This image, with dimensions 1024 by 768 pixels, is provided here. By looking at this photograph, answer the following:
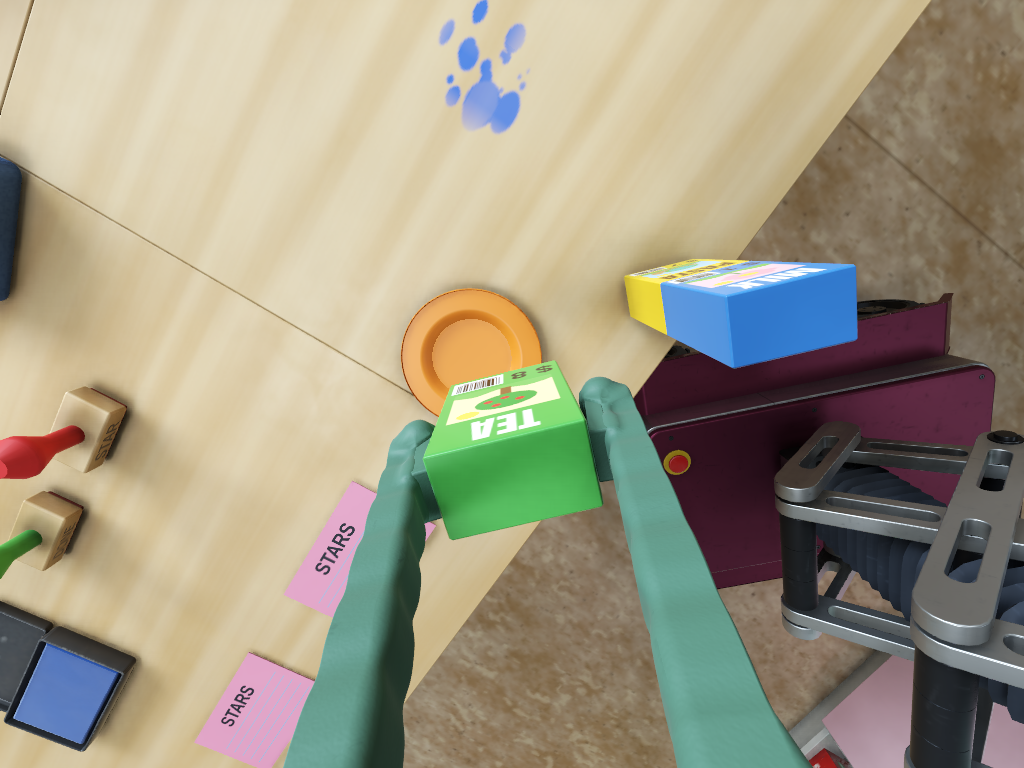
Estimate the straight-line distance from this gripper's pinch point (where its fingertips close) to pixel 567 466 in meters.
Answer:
0.043

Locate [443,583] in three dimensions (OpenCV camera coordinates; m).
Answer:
(-0.059, 0.171, 0.384)

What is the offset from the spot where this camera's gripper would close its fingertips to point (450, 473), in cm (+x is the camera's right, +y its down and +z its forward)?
(-1.9, 0.8, -4.0)

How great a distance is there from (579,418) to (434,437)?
0.047m

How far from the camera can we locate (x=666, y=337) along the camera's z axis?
0.327 m

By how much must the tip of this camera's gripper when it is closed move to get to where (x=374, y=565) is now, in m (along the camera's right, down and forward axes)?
(-0.031, 0.022, -0.074)

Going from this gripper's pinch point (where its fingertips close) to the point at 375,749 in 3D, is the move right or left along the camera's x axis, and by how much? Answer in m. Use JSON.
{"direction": "left", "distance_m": 0.019}

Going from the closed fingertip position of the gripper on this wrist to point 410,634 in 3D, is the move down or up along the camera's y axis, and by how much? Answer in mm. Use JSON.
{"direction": "down", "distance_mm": 33}

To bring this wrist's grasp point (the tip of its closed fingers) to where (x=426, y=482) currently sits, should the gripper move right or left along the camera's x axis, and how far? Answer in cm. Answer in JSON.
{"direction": "left", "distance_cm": 2.7}

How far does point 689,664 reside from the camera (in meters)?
0.060

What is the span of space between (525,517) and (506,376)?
0.072 metres

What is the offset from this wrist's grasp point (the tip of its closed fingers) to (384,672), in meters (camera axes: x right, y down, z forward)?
(-0.022, 0.030, -0.098)

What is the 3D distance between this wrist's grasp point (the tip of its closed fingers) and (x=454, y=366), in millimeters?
161

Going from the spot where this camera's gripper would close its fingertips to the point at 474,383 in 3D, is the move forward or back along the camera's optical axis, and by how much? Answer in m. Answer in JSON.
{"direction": "forward", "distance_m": 0.023}

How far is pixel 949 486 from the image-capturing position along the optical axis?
2.647 feet

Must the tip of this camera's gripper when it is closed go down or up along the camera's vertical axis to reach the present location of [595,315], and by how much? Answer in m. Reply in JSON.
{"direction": "up", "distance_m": 0.067}

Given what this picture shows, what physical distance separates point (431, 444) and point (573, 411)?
1.77 inches

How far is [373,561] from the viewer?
100mm

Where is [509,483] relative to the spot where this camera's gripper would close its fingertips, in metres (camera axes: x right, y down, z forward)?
(-0.001, 0.012, -0.039)

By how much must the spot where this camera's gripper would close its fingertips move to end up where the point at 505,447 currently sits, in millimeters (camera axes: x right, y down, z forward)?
(-2, 1, -42)
